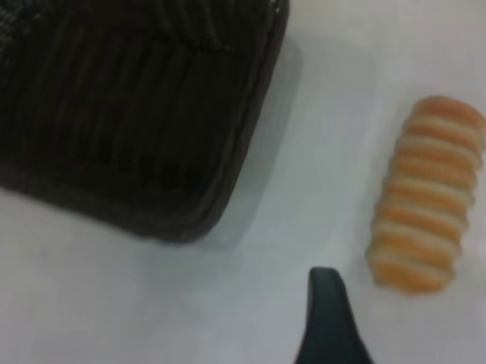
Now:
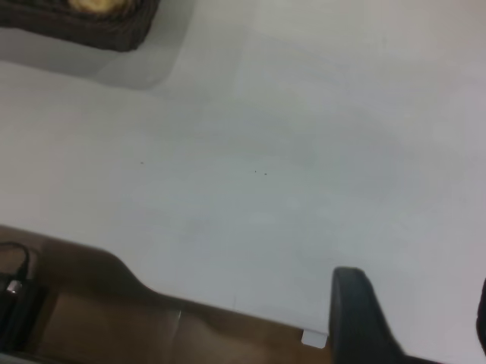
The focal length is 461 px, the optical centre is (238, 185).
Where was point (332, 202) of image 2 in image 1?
out of view
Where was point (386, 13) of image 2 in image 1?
out of view
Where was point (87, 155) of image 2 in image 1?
[156, 331]
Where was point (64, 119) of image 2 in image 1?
[133, 284]
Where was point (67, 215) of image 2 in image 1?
out of view
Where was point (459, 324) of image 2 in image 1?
out of view
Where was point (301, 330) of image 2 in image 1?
out of view
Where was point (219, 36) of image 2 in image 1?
[309, 181]
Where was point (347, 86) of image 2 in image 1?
[477, 257]
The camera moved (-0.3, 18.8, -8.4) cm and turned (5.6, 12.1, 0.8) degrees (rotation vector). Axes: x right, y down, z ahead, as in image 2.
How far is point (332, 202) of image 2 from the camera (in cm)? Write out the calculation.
In image 1: out of view, so can't triangulate
Depth by eye ≈ 42.2 cm
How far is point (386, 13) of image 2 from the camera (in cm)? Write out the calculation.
In image 1: out of view, so can't triangulate
Depth by eye ≈ 48.9 cm
